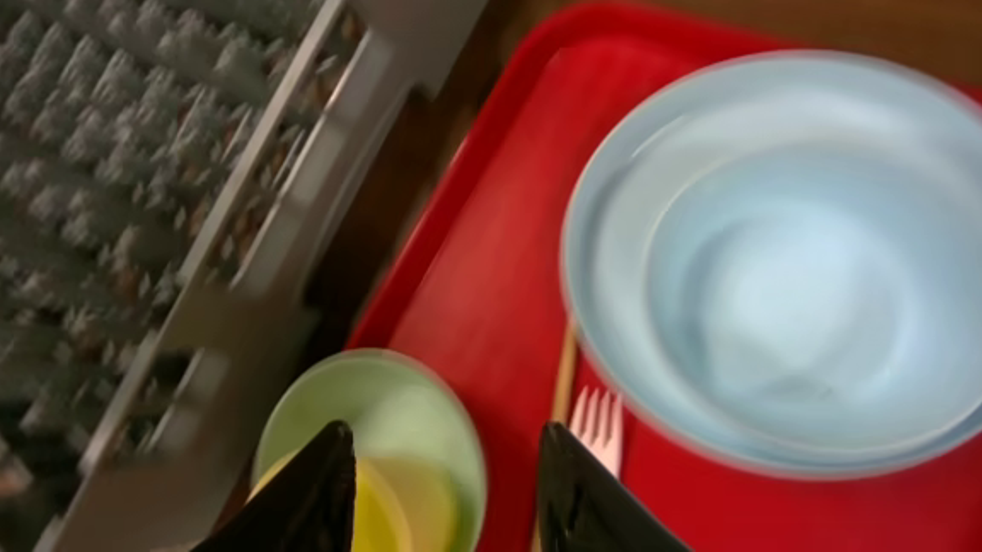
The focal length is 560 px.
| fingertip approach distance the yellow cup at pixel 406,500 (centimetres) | 9.5 |
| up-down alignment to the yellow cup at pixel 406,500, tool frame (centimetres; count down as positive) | 12.3 |
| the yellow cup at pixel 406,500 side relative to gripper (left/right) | left |
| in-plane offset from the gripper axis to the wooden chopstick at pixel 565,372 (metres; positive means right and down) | (0.058, 0.098) |
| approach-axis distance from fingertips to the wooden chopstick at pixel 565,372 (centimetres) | 14.9 |
